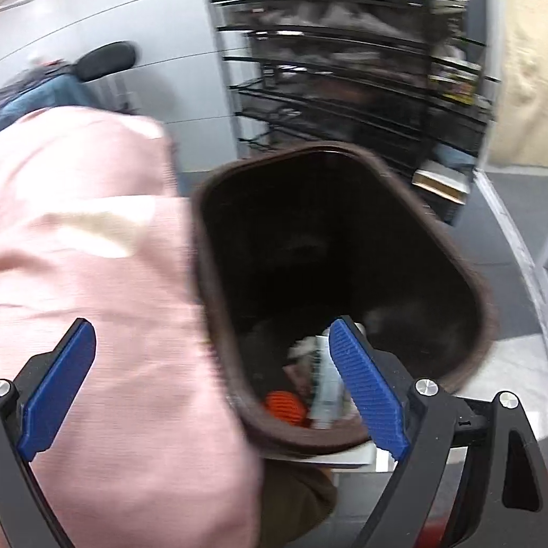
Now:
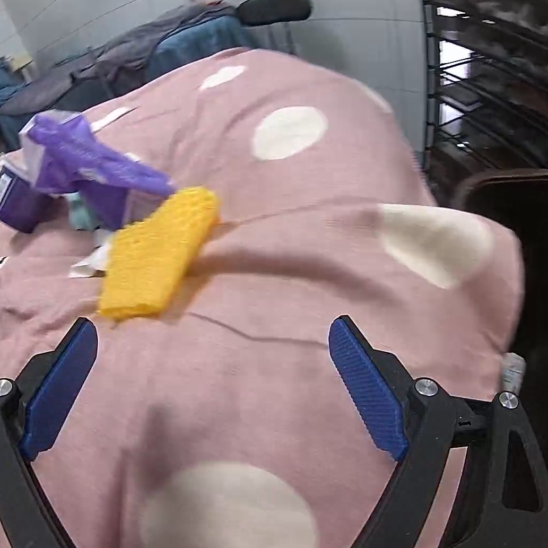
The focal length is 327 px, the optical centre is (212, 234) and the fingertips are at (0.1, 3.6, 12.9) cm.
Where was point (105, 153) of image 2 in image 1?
out of view
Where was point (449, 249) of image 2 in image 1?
[111, 227]
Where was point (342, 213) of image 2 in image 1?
[34, 219]
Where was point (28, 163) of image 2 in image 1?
out of view
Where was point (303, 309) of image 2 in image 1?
[7, 286]
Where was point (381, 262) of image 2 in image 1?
[51, 246]
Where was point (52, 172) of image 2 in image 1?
out of view
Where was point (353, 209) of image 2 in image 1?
[41, 214]
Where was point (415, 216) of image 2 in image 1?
[81, 209]
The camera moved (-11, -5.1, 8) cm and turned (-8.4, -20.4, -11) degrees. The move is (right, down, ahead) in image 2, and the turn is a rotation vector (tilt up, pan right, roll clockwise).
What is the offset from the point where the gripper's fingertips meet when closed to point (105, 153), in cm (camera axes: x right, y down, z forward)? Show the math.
Match in image 1: out of view, so can't triangulate
Estimated depth ≈ 25.0 cm
Right of the camera ≈ -8.7 cm
Down from the camera ≈ -6.6 cm
From the fingertips = (right, down, depth) − fingertips = (-8.7, -6.6, 25.0) − (0.1, 3.6, 12.9) = (-8.8, -10.2, 12.1) cm
Would the fingertips close on that exact spot? no
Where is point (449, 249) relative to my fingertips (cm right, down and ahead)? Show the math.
Match in image 1: (111, 227)
Lens distortion: too large to triangulate
Estimated depth ≈ 14.0 cm
Right of the camera ≈ 12.5 cm
Down from the camera ≈ 0.8 cm
From the fingertips = (right, down, depth) − fingertips = (12.5, 0.8, 14.0) − (0.1, 3.6, 12.9) = (12.4, -2.8, 1.1) cm
Would the fingertips close on that exact spot? no
